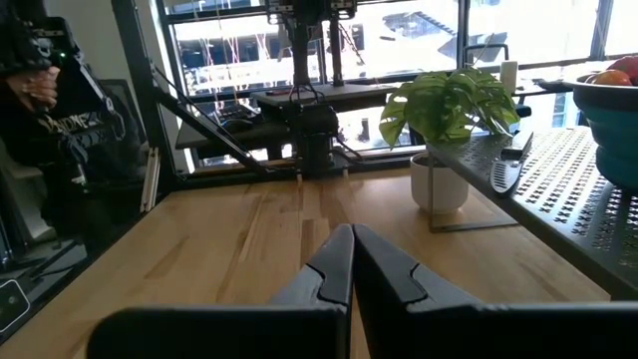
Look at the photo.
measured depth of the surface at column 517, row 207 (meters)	0.24
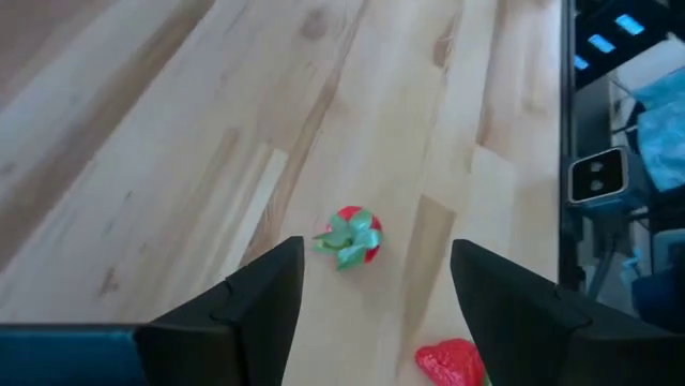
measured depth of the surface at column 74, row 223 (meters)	0.16
